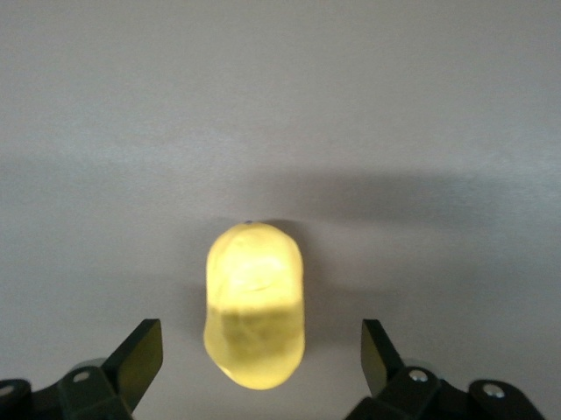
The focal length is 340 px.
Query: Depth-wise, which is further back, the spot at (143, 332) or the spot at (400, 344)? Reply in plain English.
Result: The spot at (400, 344) is the farther one.
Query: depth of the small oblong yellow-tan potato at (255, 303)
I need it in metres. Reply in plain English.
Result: Approximately 0.146m.
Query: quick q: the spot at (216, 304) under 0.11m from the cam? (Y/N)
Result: N.
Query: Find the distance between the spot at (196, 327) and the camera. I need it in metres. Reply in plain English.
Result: About 0.186m.
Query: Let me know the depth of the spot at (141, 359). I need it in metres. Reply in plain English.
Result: 0.129m, roughly.
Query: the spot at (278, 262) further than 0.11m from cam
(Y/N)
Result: Y.
